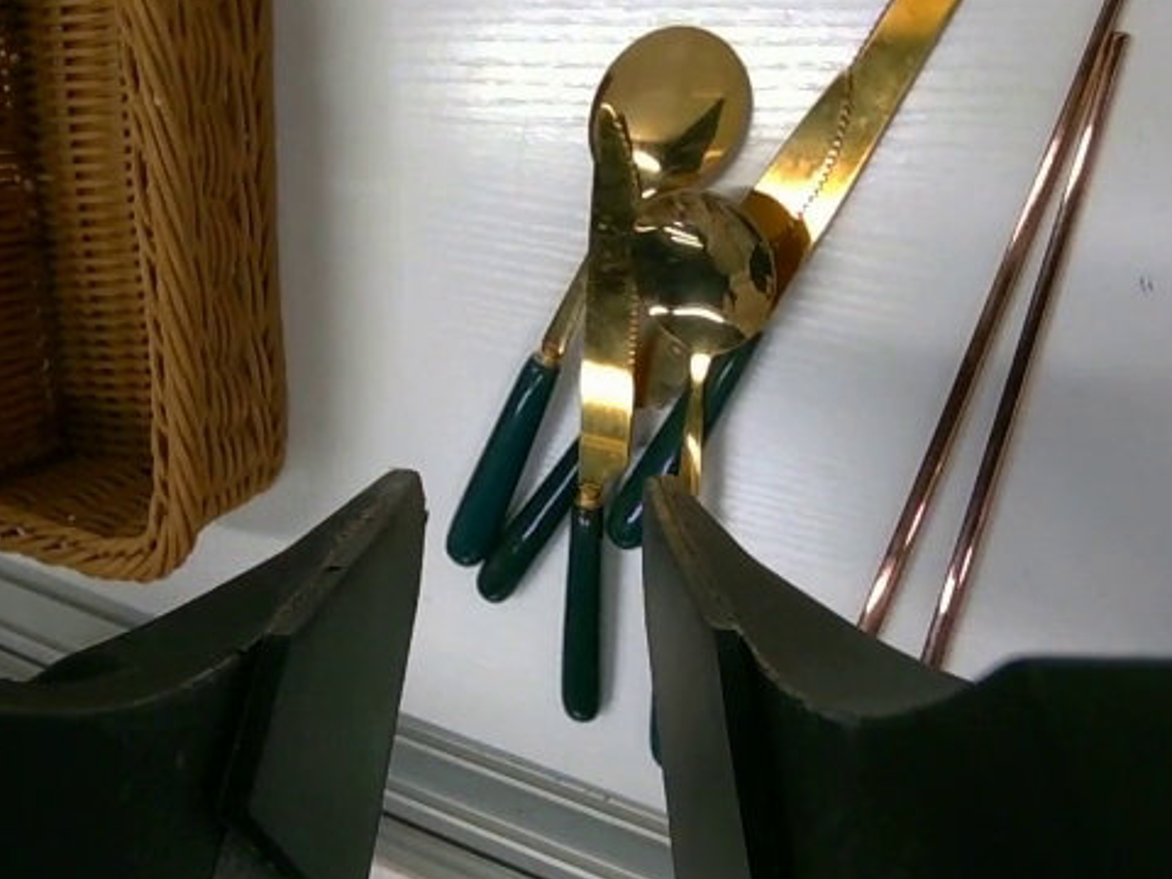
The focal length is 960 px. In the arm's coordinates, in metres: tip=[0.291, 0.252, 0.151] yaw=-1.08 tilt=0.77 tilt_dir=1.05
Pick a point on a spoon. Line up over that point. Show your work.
Spoon: pixel (677, 84)
Going straight down, the gripper lands at: (764, 343)
Error right in the image ≈ -0.027 m
Error up in the image ≈ 0.068 m
Image right, in the arm's axes = (cos(yaw), sin(yaw)) = (cos(-1.08), sin(-1.08)) = (0.471, -0.882)
Image up, in the arm's axes = (-sin(yaw), cos(yaw)) = (0.882, 0.471)
Move = error right × image right + error up × image up = -0.027 × (0.471, -0.882) + 0.068 × (0.882, 0.471) = (0.047, 0.056) m
Goal = tip + move = (0.291, 0.252) + (0.047, 0.056) = (0.338, 0.308) m
Distance to move = √(0.047² + 0.056²) = 0.073 m
Lined up already (within 0.02 m)? 0.073 ≥ 0.02, so no
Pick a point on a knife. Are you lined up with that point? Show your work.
Knife: pixel (611, 286)
Going straight down, the gripper lands at: (764, 343)
Error right in the image ≈ -0.043 m
Error up in the image ≈ 0.013 m
Image right, in the arm's axes = (cos(yaw), sin(yaw)) = (cos(-1.08), sin(-1.08)) = (0.471, -0.882)
Image up, in the arm's axes = (-sin(yaw), cos(yaw)) = (0.882, 0.471)
Move = error right × image right + error up × image up = -0.043 × (0.471, -0.882) + 0.013 × (0.882, 0.471) = (-0.009, 0.044) m
Goal = tip + move = (0.291, 0.252) + (-0.009, 0.044) = (0.282, 0.296) m
Distance to move = √((-0.009)² + 0.044²) = 0.045 m
Lined up (within 0.02 m)? 0.045 ≥ 0.02, so no
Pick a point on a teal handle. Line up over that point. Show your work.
Teal handle: pixel (482, 506)
Going straight down, the gripper lands at: (764, 343)
Error right in the image ≈ -0.088 m
Error up in the image ≈ -0.062 m
Image right, in the arm's axes = (cos(yaw), sin(yaw)) = (cos(-1.08), sin(-1.08)) = (0.471, -0.882)
Image up, in the arm's axes = (-sin(yaw), cos(yaw)) = (0.882, 0.471)
Move = error right × image right + error up × image up = -0.088 × (0.471, -0.882) + (-0.062) × (0.882, 0.471) = (-0.096, 0.048) m
Goal = tip + move = (0.291, 0.252) + (-0.096, 0.048) = (0.195, 0.300) m
Distance to move = √((-0.096)² + 0.048²) = 0.107 m
Lined up already (within 0.02 m)? 0.107 ≥ 0.02, so no
